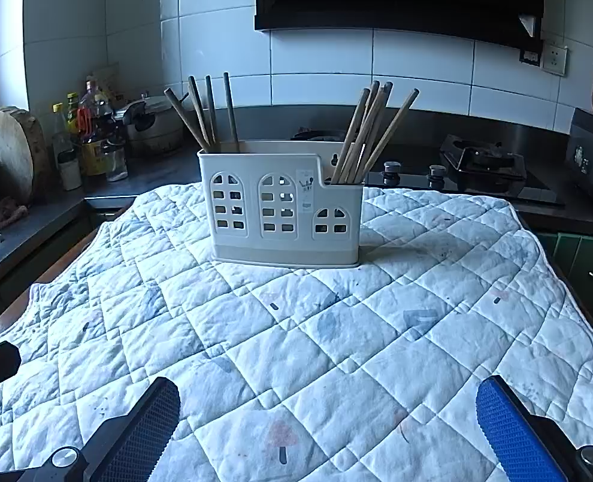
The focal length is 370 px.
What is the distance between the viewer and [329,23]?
3.169 feet

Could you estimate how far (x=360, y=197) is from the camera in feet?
1.351

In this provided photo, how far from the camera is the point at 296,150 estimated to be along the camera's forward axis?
0.448 metres

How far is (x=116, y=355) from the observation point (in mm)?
322

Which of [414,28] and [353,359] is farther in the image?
[414,28]

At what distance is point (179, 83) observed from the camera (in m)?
1.187

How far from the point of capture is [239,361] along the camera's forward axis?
0.315 metres

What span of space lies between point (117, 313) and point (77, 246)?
0.890 ft

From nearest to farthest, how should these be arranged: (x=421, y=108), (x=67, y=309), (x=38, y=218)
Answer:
1. (x=67, y=309)
2. (x=38, y=218)
3. (x=421, y=108)

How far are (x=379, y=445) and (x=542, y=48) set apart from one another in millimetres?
1270

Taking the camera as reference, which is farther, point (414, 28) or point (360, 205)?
point (414, 28)

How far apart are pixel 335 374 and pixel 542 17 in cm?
119.2

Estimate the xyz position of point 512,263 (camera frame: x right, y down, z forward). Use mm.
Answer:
(291, 26, 438)

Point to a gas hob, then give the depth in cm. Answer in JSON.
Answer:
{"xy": [486, 166], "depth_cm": 85.3}

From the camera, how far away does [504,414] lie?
78 mm

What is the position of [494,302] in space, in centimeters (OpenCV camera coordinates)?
(22.2, 6.5, 36.9)

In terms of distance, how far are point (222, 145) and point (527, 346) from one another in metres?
0.421

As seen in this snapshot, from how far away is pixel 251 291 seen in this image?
412mm
